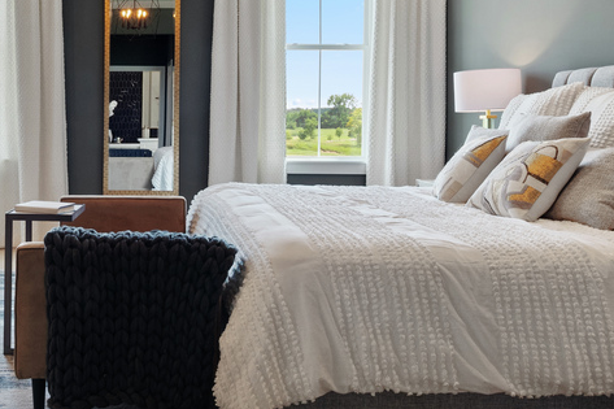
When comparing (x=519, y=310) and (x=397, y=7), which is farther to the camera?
(x=397, y=7)

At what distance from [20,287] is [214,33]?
11.1 feet

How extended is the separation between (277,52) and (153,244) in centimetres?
351

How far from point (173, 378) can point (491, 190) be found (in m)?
1.40

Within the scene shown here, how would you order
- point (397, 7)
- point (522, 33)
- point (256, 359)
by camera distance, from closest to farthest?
point (256, 359), point (522, 33), point (397, 7)

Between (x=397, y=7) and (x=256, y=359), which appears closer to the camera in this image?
(x=256, y=359)

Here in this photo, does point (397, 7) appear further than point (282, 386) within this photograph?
Yes

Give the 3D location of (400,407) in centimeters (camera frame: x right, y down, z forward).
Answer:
(22, 53, 213)

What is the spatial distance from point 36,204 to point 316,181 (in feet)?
9.65

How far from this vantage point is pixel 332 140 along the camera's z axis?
19.2ft

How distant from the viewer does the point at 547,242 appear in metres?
2.25

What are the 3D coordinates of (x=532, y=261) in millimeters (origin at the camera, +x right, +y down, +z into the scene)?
(571, 137, 2152)

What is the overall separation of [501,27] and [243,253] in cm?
324

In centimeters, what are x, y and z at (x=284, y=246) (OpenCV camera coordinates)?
(-7, 11, 204)

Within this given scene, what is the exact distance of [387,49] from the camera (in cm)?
552

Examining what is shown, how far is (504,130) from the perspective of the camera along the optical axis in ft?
11.5

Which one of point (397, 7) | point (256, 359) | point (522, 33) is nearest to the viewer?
point (256, 359)

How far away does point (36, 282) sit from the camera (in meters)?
2.17

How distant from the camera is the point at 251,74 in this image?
17.3 feet

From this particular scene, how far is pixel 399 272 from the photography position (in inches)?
80.6

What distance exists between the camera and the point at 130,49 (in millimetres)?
5135

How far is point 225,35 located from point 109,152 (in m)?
1.21

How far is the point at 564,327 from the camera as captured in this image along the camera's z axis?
2137mm
